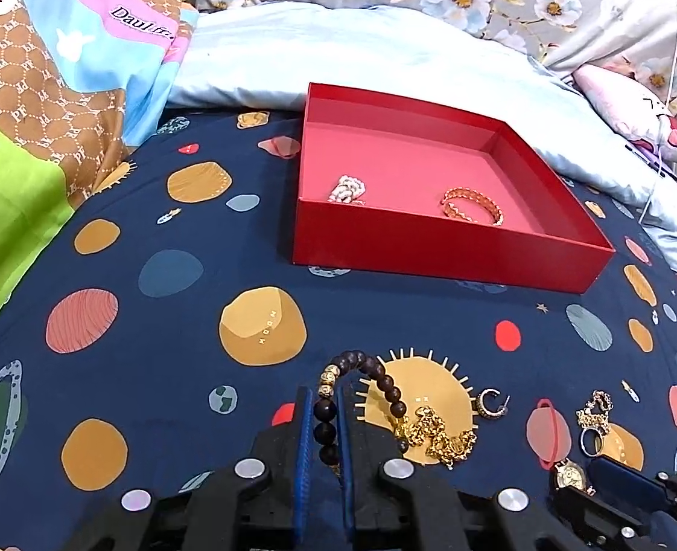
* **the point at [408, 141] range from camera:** 394 millimetres
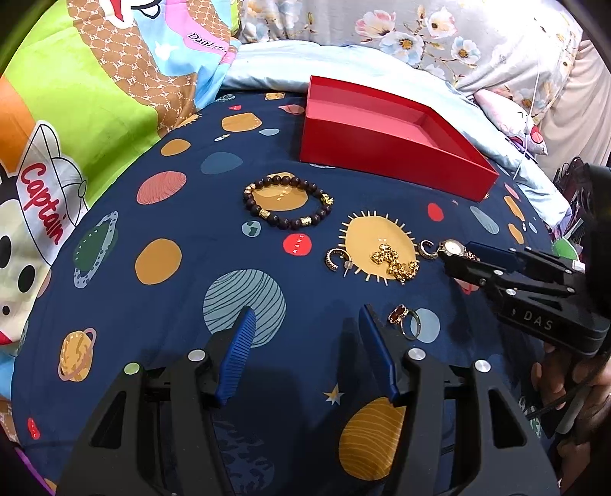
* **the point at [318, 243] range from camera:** 163 millimetres
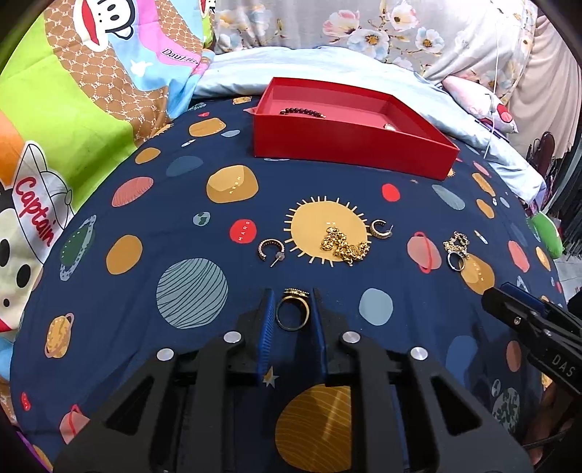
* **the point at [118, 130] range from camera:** 205 millimetres
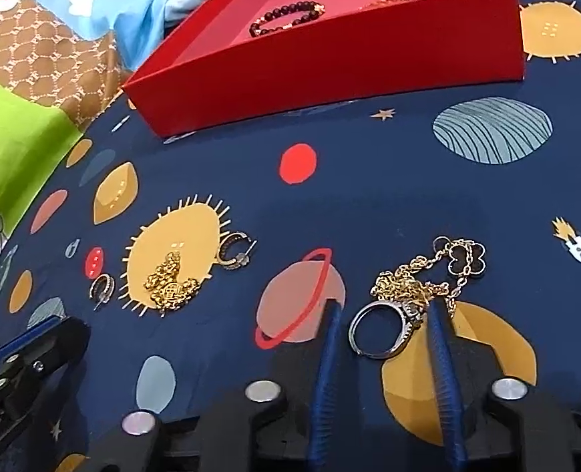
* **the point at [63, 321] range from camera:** 185 millimetres
